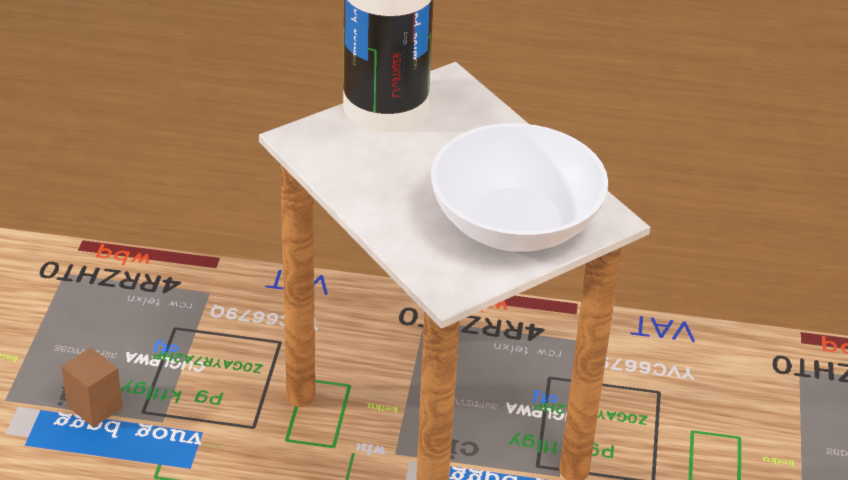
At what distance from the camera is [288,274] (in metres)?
1.20

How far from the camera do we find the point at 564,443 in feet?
3.99

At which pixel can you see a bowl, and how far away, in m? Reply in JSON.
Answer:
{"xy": [518, 185], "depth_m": 1.095}

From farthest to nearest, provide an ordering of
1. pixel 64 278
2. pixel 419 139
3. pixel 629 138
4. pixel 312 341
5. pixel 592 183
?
1. pixel 629 138
2. pixel 64 278
3. pixel 312 341
4. pixel 419 139
5. pixel 592 183

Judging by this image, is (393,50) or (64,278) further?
(64,278)

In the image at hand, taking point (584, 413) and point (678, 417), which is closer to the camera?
point (584, 413)

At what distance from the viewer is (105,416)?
49.64 inches

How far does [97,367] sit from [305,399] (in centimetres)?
15.5

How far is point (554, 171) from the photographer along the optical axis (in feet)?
3.58

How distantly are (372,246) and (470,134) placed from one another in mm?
99

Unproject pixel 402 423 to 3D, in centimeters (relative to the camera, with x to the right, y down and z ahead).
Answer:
(-1.6, 13.7, 127.0)

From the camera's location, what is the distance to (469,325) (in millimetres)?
1352

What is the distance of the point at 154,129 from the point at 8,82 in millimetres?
286

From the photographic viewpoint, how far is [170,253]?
1.41 metres

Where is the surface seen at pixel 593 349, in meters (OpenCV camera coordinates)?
(0.114, 0.074, 1.145)

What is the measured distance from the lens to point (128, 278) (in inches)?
54.35

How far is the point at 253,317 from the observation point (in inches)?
53.19

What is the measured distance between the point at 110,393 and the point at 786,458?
0.50 metres
